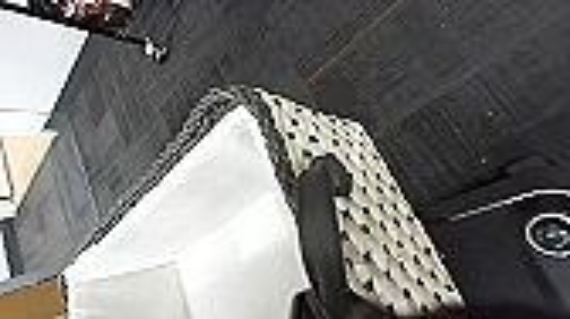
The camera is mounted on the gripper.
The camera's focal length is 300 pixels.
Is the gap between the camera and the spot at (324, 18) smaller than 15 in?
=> no
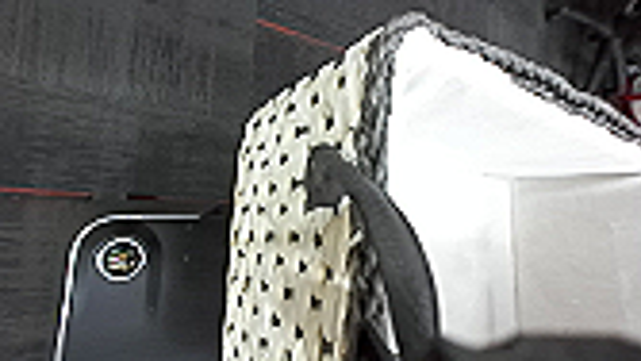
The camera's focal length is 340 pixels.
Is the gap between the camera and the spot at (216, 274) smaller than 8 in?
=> no
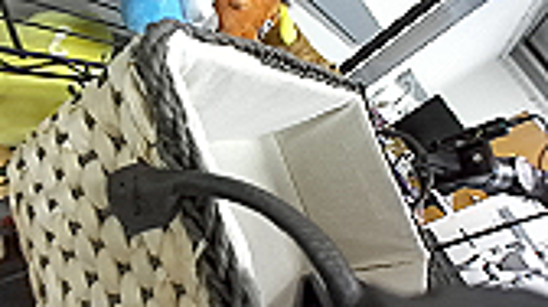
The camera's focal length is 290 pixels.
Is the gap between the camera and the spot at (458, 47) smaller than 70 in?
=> no
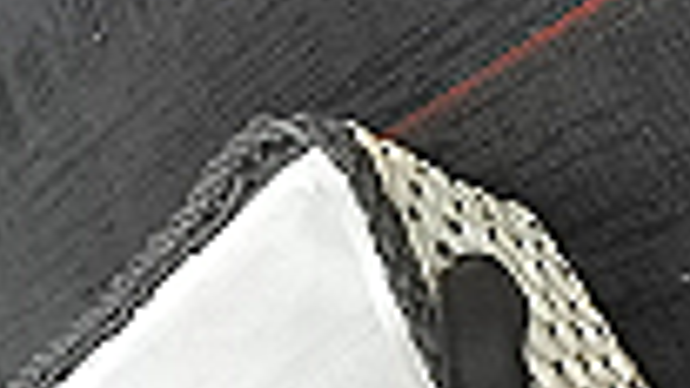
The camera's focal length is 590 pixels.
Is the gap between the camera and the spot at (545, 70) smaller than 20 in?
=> yes
